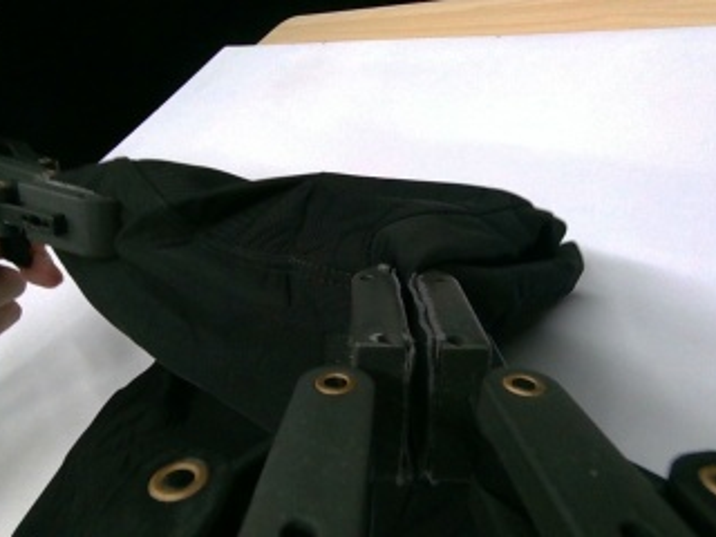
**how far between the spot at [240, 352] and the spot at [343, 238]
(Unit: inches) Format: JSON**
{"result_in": 2.1}

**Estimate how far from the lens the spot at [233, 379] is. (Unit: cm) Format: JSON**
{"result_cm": 16.5}

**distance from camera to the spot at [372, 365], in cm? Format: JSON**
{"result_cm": 7.9}

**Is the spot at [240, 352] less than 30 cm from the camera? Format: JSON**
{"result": true}

